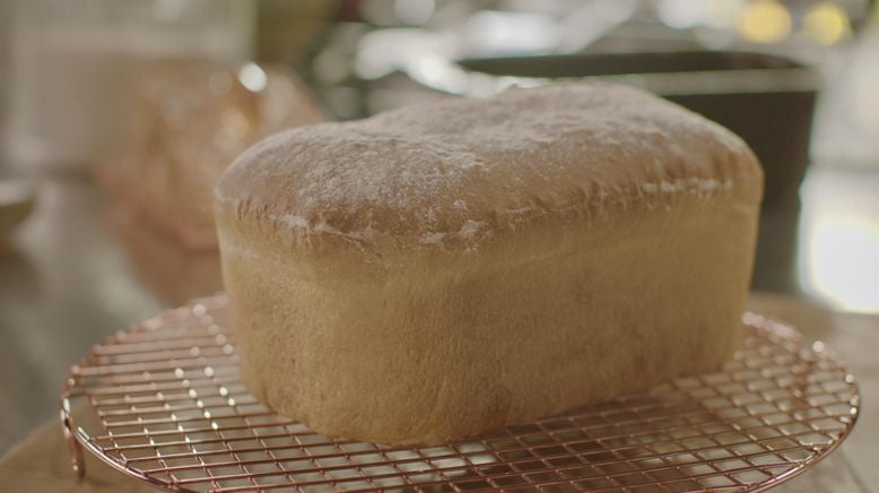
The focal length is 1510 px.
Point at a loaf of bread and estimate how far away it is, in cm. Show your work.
Position in the image: (487, 260)
Opposite edges: (229, 296), (754, 219)
Apparent size = √((754 - 229)² + (296 - 219)²) = 531 px
True size ≈ 21.0 cm
Distance from the camera = focal length × true size / apparent size = 1510 × 21.0 / 531 = 59.7 cm
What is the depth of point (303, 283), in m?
0.583
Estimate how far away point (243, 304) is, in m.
0.622
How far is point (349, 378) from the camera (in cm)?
58.3
